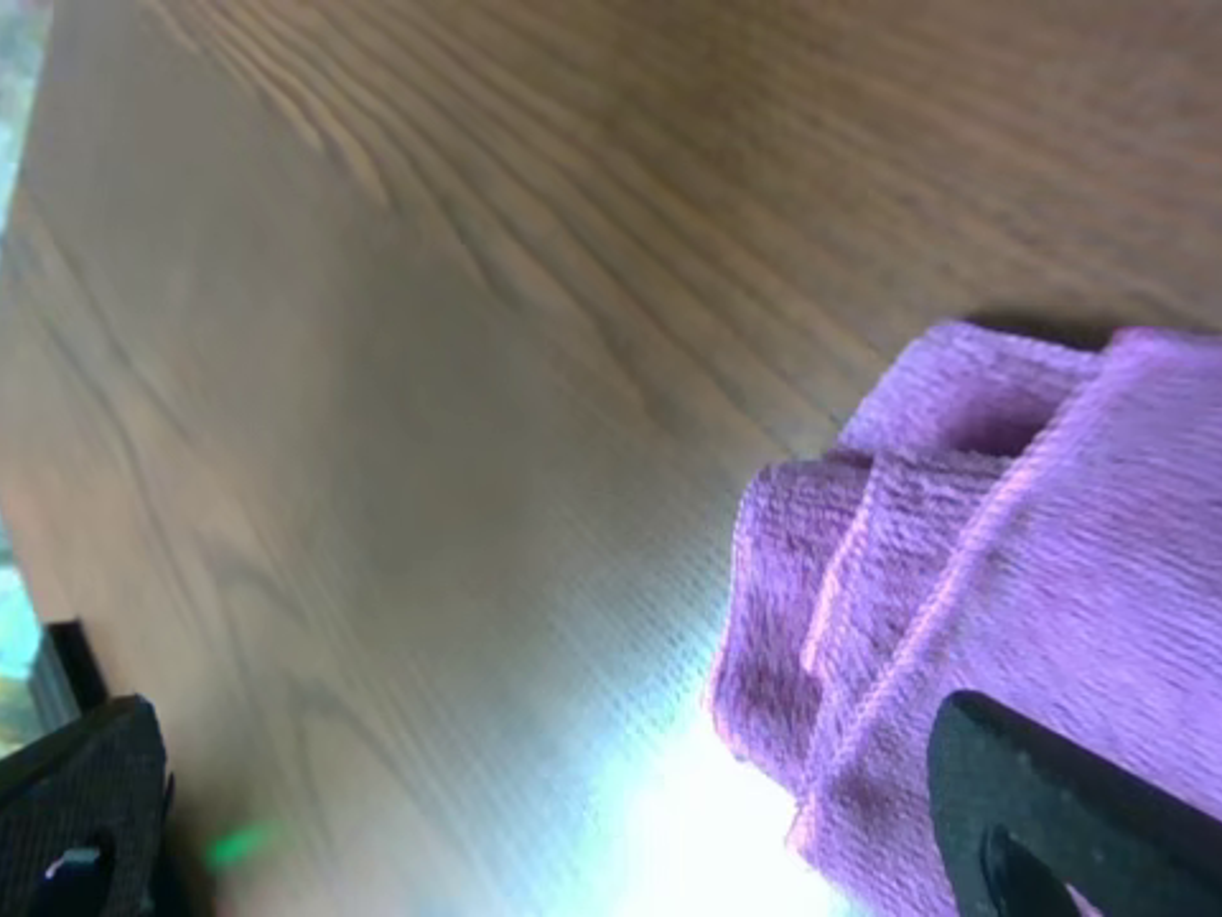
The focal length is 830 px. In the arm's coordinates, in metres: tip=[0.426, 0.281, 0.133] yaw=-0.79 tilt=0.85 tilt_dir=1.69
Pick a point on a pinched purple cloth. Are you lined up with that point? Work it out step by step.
Pinched purple cloth: pixel (1060, 543)
Where the gripper would land if it went straight down: (852, 650)
Error right in the picture ≈ 0.037 m
Error up in the picture ≈ 0.023 m
Picture right, in the arm's axes = (cos(yaw), sin(yaw)) = (cos(-0.79), sin(-0.79)) = (0.704, -0.710)
Picture up, in the arm's axes = (-sin(yaw), cos(yaw)) = (0.710, 0.704)
Move = error right × picture right + error up × picture up = 0.037 × (0.704, -0.710) + 0.023 × (0.710, 0.704) = (0.042, -0.010) m
Goal = tip + move = (0.426, 0.281) + (0.042, -0.010) = (0.468, 0.271) m
Distance to move = √(0.042² + (-0.010)²) = 0.043 m
Lined up (within 0.02 m)? 0.043 ≥ 0.02, so no
